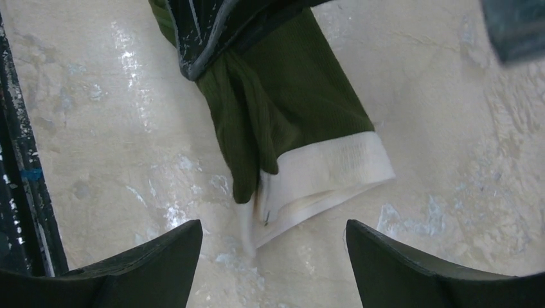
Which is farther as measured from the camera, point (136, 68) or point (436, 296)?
point (136, 68)

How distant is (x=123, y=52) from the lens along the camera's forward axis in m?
0.215

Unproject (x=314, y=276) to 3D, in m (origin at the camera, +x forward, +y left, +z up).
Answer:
(0.218, -0.029, -0.094)

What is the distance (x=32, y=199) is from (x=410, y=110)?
11.93 inches

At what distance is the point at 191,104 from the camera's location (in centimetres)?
21.7

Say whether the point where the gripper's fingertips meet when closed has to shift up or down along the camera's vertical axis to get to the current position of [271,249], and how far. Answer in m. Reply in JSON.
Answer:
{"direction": "down", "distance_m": 0.036}

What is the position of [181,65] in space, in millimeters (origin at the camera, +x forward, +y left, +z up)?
(161, 56, 54)

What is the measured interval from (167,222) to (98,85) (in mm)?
118

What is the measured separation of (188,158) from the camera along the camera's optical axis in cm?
21.6

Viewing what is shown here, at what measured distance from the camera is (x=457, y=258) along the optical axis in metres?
0.225

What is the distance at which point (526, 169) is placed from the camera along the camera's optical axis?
0.759 ft

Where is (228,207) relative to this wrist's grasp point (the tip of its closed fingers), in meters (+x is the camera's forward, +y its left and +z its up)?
(0.070, 0.036, -0.003)

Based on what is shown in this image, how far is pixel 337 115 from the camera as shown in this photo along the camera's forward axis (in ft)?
0.661

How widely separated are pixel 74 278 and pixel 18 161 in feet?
0.696

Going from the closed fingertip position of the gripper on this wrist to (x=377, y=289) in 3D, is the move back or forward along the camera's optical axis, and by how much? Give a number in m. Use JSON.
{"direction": "back", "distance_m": 0.045}

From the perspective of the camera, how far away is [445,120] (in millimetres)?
229

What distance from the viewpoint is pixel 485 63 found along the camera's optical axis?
0.763ft

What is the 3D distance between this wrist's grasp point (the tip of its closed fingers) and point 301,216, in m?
0.066

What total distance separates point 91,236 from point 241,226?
0.376 ft

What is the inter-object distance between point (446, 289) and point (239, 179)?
117 mm

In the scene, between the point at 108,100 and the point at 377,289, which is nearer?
the point at 377,289

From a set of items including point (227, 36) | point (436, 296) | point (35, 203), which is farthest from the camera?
point (35, 203)

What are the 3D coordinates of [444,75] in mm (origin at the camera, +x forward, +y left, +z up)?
(230, -139, 68)

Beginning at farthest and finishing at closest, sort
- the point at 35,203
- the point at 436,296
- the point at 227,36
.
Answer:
1. the point at 35,203
2. the point at 227,36
3. the point at 436,296

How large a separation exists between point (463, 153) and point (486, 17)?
4.65 inches

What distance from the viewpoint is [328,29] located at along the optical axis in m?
0.225
